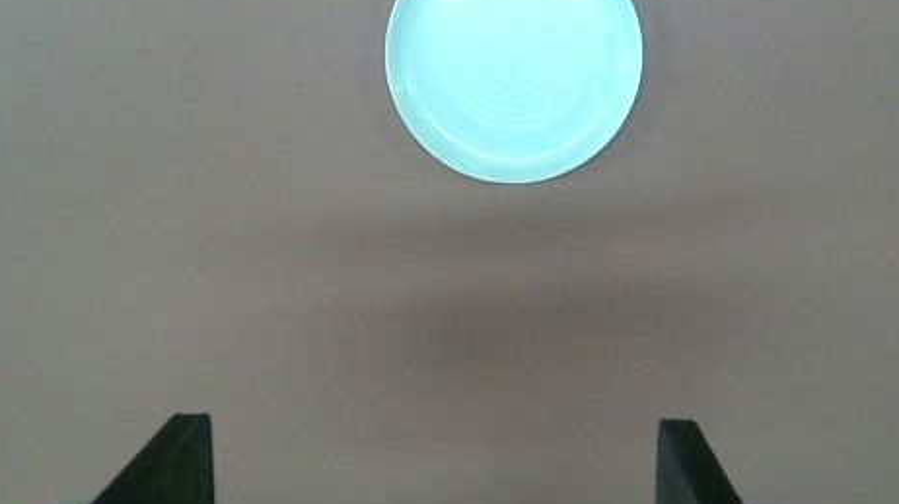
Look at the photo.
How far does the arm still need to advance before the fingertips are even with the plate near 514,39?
39.8cm
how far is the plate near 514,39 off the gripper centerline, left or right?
Right by 3.1cm
